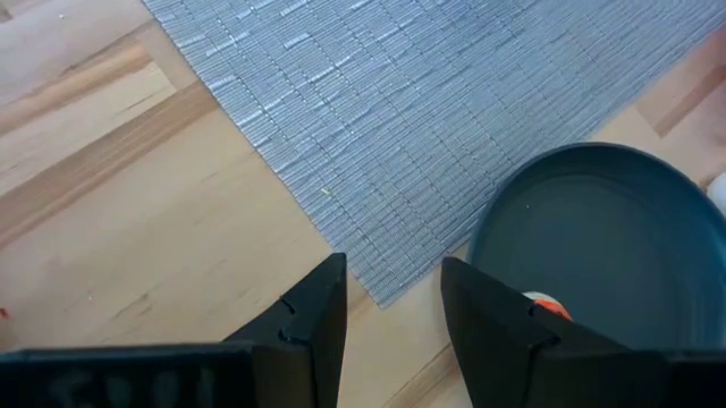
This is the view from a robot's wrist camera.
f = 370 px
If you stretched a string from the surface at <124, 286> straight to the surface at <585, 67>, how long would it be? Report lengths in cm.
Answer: 35.5
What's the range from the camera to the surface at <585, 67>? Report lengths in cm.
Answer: 28.8
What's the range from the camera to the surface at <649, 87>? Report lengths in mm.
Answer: 296
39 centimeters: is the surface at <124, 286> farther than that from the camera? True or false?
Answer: False.
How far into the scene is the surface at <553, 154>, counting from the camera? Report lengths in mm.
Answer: 248
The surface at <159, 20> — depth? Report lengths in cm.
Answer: 23.2
